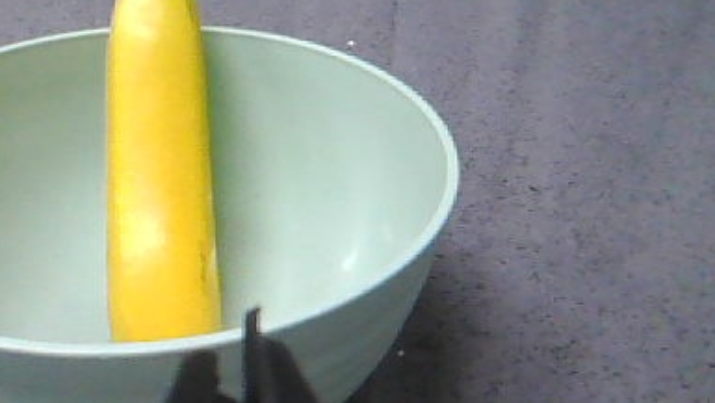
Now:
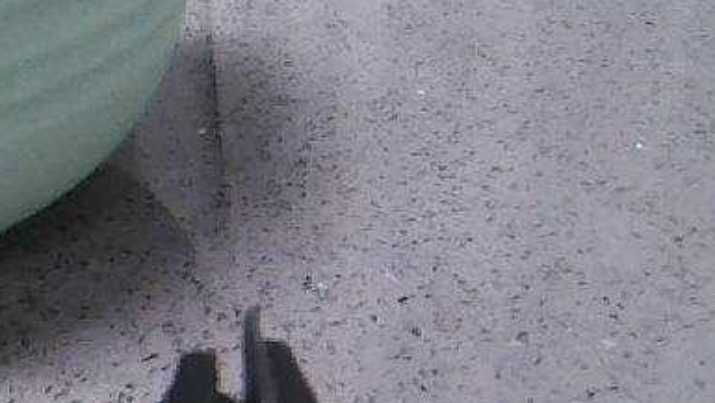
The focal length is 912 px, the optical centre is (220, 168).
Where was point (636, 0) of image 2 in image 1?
out of view
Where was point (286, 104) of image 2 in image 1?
[477, 336]
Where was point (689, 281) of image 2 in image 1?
out of view
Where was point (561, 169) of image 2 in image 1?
out of view
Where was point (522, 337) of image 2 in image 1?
out of view
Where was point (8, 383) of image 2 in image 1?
out of view
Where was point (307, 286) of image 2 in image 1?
out of view
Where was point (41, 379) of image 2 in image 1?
out of view
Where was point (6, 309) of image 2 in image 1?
out of view
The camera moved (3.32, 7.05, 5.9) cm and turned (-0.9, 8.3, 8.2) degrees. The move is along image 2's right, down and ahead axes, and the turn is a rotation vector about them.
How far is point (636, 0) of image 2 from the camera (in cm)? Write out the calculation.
Same point in image 1: out of view, so can't triangulate
Depth ≈ 36.7 cm
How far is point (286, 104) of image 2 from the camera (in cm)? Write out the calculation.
Same point in image 1: (477, 336)
Lens distortion: small
Without the rotation = (477, 336) rotated by (0.9, -8.3, -8.2) degrees = (358, 288)
Shift in y = 288 - 104 = 184 px
Pixels from centre = 288 - 168 = 120 px
Depth = (focal length × move down - pixels from centre × move ahead) / shift = (912 × 7.05 - 120 × 5.9) / 184 = (6429.6 - 708) / 184 = 5721.6 / 184 = 31.1 cm
